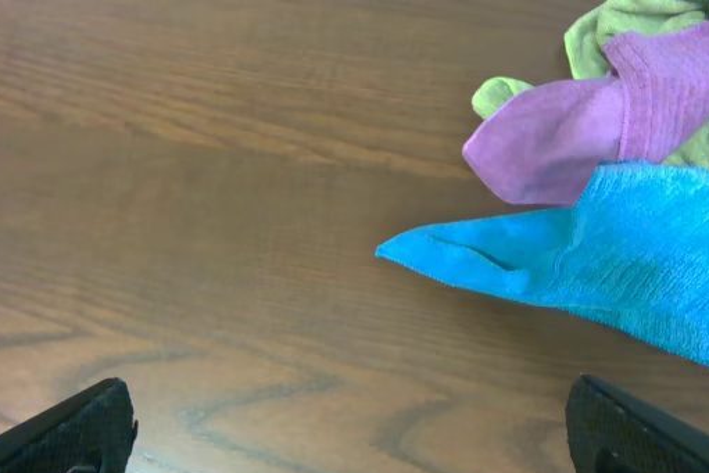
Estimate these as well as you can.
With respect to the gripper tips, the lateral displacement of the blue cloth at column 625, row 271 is 8 inches right.
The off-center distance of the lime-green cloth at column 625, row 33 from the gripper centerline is 9 inches right.
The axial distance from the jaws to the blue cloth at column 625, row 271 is 9 inches.
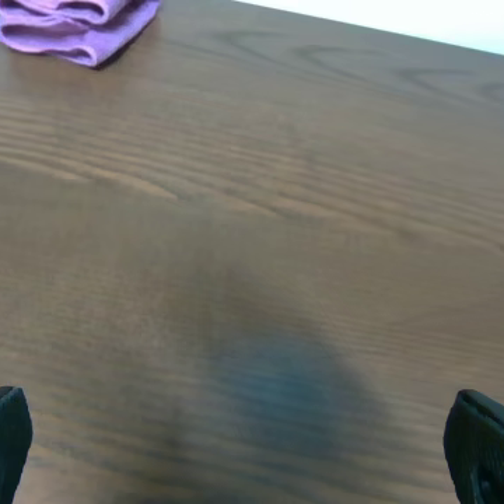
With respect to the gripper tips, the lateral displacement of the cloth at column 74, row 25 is 5 inches left.
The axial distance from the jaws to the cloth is 14 inches.
